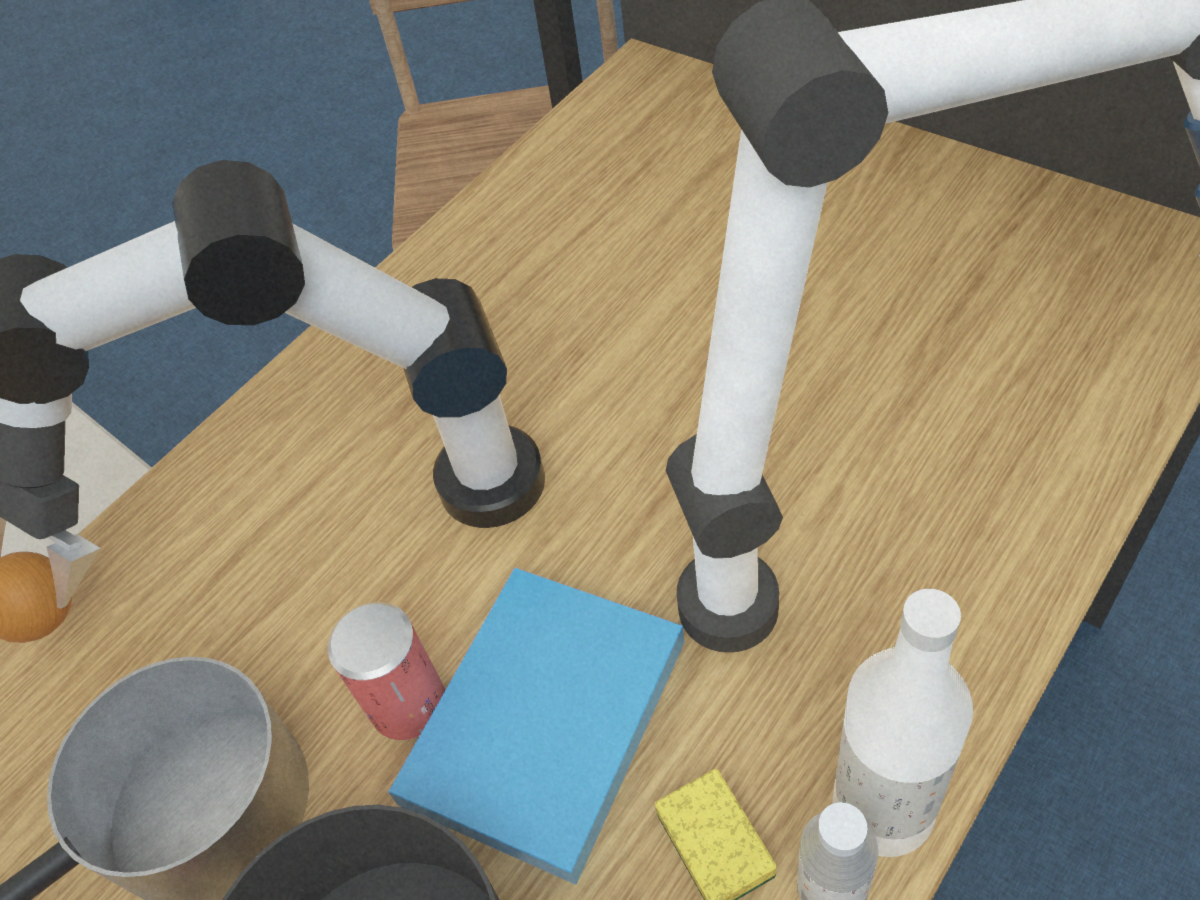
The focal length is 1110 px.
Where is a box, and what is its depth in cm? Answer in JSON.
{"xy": [541, 723], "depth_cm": 87.8}
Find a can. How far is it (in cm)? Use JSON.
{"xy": [386, 669], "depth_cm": 82.3}
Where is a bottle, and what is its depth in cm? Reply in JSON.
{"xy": [836, 855], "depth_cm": 70.0}
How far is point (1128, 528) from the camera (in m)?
0.959
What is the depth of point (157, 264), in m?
0.761
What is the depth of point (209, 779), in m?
0.911
